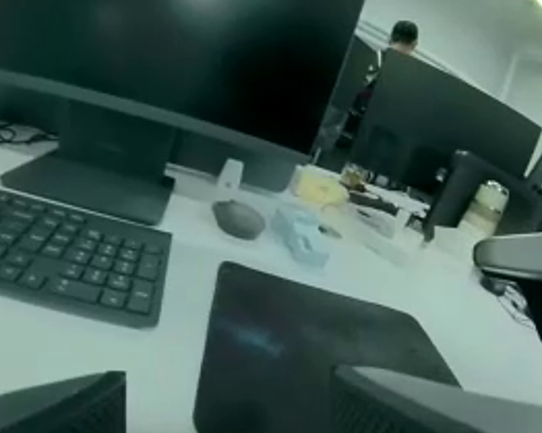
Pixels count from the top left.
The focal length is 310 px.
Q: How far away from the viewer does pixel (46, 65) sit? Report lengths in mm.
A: 299
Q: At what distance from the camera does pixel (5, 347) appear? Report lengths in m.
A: 0.139
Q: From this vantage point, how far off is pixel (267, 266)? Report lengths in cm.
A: 37.0
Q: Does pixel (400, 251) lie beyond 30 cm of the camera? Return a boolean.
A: true
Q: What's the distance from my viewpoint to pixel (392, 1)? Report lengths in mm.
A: 2822
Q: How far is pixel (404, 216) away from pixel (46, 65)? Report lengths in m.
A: 0.670
